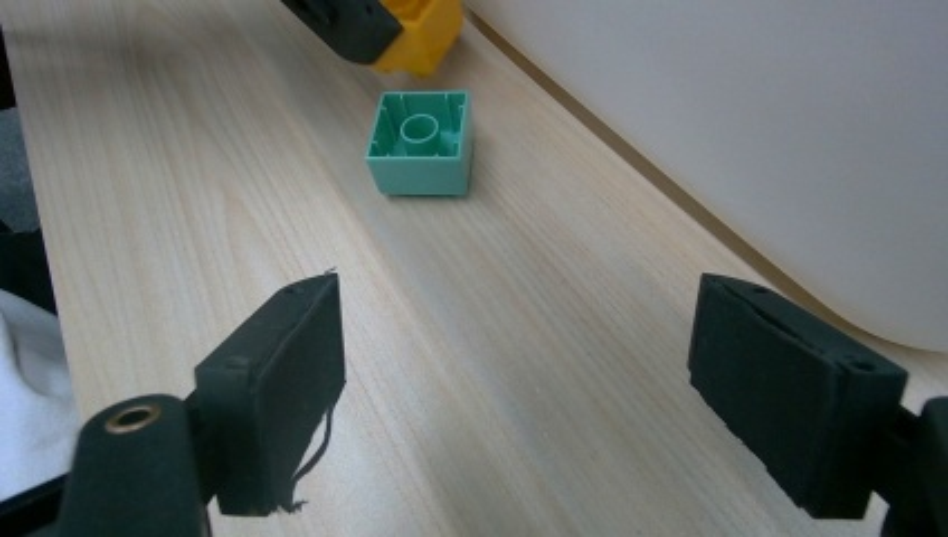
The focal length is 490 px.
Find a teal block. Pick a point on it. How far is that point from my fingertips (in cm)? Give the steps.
Where the fingertips would meet: at (511, 296), depth: about 11.2 cm
Teal block: at (419, 151), depth: about 16.5 cm
Ahead = object depth - fingertip depth = 16.5 - 11.2 = 5.3 cm
Right of the fingertips: about -2.7 cm
Down from the fingertips: about -4.6 cm
Distance = sqrt(ahead^2 + right^2 + down^2) = sqrt(5.3^2 + (-2.7)^2 + (-4.6)^2) = 7.5 cm
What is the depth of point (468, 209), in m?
0.172
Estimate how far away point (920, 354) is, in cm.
13.3
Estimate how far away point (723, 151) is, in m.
0.132
